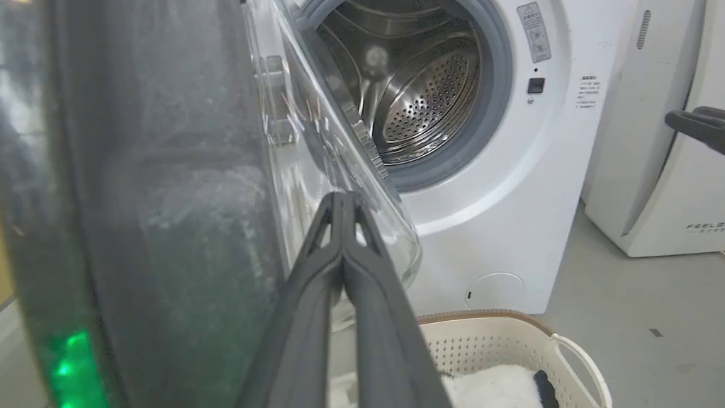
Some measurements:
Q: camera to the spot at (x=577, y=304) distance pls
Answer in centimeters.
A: 77.0 cm
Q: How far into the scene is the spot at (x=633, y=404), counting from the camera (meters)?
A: 0.579 m
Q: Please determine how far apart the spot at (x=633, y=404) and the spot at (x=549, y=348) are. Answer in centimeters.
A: 21.8 cm
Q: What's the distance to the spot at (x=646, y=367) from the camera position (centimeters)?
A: 63.5 cm
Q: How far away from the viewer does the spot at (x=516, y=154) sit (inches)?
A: 21.8 in
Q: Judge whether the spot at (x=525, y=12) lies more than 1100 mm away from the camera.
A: no
